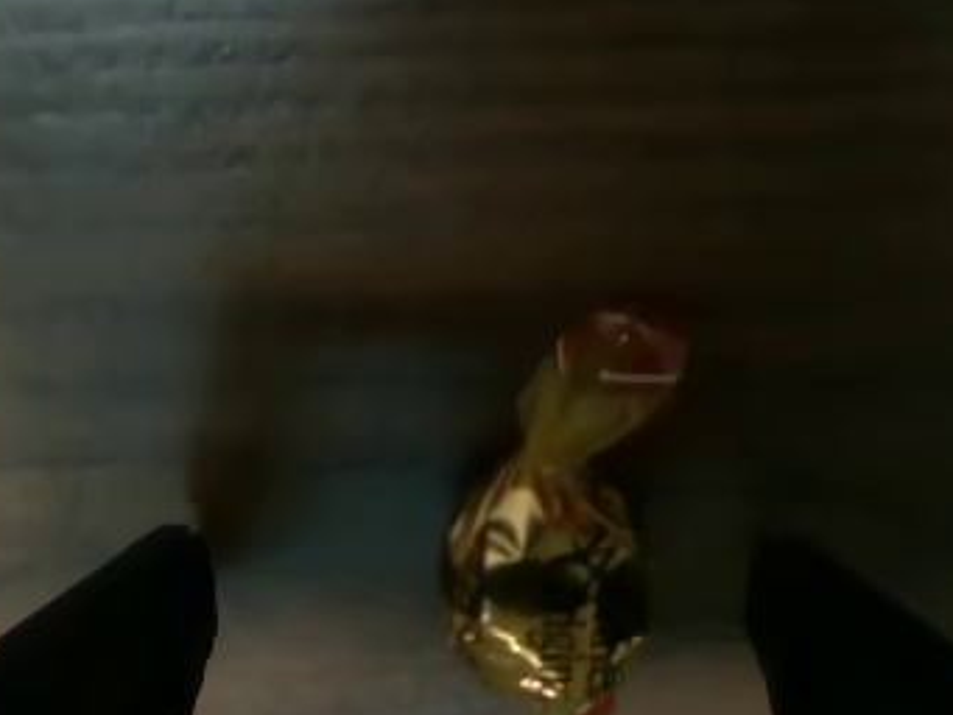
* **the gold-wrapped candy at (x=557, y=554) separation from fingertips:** 13 millimetres.
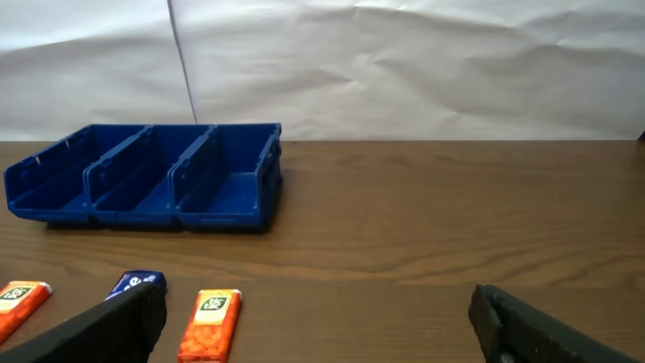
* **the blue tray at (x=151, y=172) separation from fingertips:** 443 millimetres.
